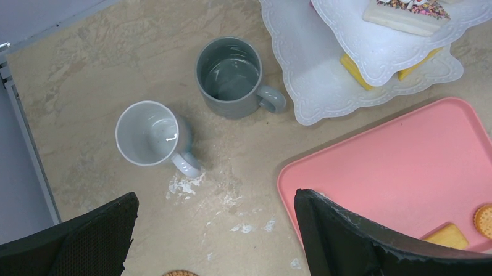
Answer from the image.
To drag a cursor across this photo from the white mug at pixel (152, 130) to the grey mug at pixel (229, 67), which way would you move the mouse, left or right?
Right
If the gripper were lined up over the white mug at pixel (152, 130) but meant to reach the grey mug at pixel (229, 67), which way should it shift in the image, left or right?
Right
